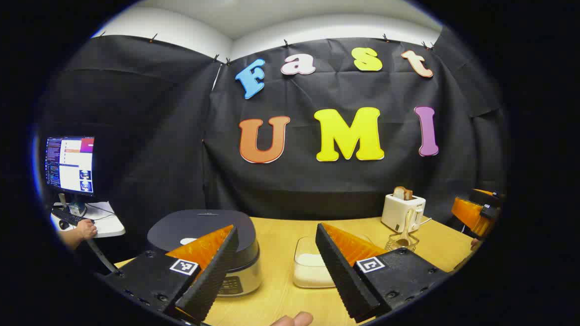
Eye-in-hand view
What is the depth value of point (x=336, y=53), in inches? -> About 29.0 inches.
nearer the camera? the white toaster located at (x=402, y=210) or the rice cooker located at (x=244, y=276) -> The rice cooker.
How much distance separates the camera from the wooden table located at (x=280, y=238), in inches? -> About 21.8 inches.
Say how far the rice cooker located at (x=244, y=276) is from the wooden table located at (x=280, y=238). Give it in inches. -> About 14.9 inches.
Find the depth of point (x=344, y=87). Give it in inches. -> About 28.6 inches.
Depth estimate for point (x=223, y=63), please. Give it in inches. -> About 40.6 inches.
